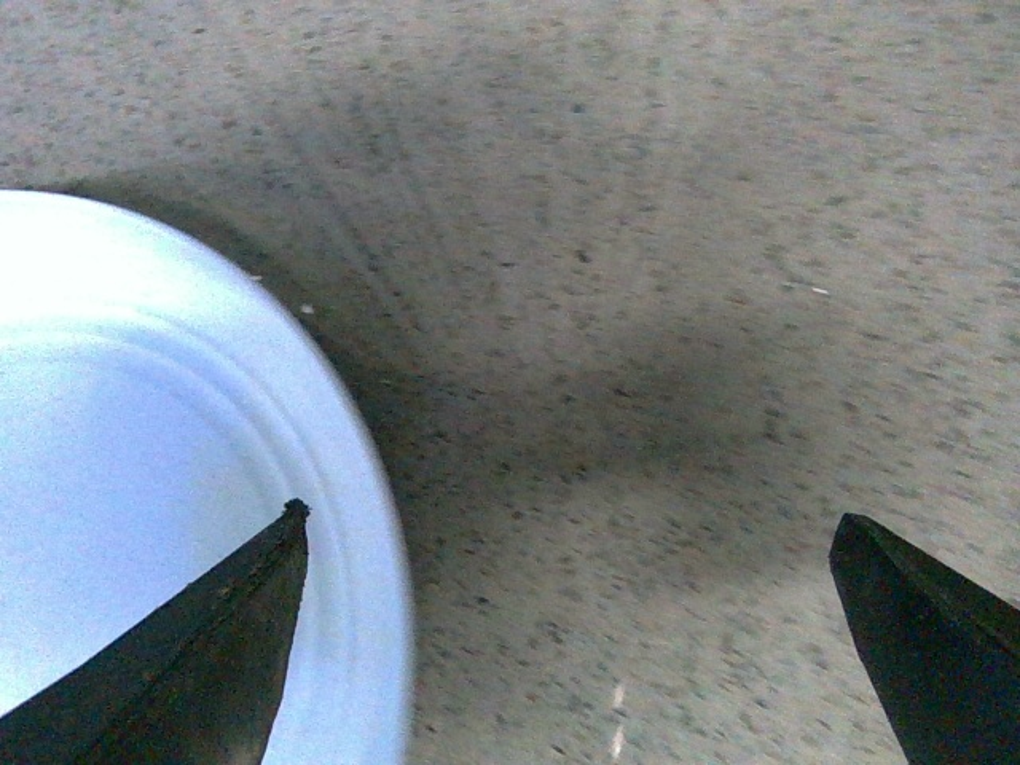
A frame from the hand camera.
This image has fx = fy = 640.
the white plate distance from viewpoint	162 millimetres
